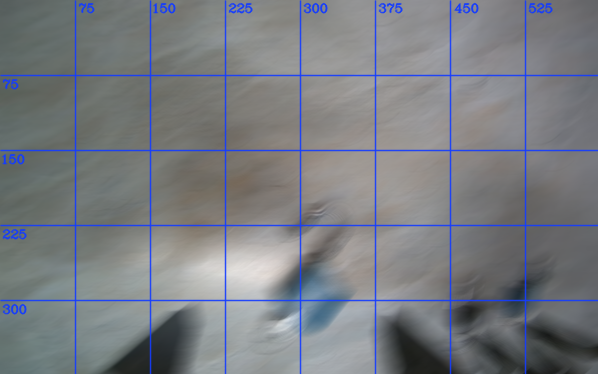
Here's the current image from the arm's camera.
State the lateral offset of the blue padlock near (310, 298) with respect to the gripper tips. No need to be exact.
2 cm to the right.
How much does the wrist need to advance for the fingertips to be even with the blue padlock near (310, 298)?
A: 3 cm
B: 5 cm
B
